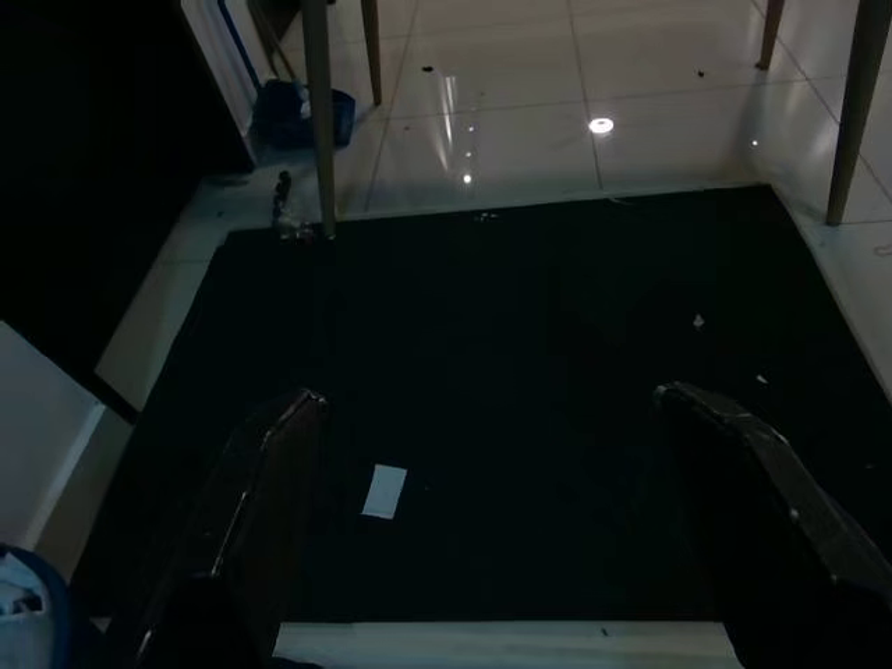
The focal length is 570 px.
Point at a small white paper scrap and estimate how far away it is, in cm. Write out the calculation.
Position in the image: (388, 480)
Edge pixels: (377, 515), (391, 467)
Span in pixels = √((391 - 377)² + (515 - 467)²) = 50 px
Actual span ≈ 7.7 cm
Depth = focal length · actual span / span in pixels = 570 · 7.7 / 50 = 87.8 cm
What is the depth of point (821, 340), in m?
0.95
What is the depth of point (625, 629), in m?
0.74
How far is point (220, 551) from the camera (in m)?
0.07
